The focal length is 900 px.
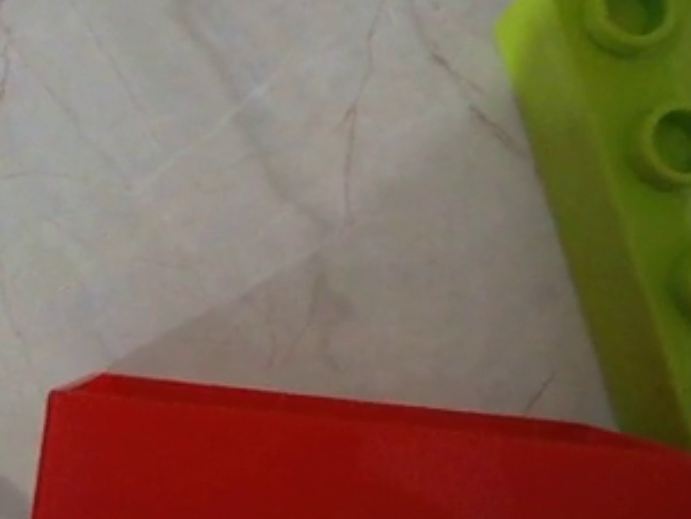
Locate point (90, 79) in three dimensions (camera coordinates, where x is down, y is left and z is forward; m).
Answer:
(-0.024, 0.033, 0.114)

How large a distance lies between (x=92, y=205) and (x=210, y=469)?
0.146 feet

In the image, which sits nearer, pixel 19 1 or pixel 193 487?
pixel 193 487

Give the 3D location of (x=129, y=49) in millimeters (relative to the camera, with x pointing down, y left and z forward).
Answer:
(-28, 28, 115)

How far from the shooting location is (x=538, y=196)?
0.400 feet

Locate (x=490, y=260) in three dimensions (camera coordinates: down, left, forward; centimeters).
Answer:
(0.0, -1.9, 12.0)

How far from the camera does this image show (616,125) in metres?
0.103

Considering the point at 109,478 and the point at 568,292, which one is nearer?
the point at 109,478

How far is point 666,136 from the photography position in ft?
0.338

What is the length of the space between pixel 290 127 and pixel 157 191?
1.9cm

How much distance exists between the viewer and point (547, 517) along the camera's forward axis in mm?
86

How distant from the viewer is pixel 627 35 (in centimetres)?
10.0

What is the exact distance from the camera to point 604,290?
0.370 feet

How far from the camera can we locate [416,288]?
0.389ft

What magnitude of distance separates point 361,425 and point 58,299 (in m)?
0.047

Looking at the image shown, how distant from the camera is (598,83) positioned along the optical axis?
0.337 ft

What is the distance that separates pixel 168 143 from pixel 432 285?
0.128 feet

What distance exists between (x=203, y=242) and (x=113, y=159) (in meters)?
0.016

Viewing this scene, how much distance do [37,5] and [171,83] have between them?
0.021 meters

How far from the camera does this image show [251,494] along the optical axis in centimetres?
8.3

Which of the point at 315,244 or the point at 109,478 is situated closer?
the point at 109,478
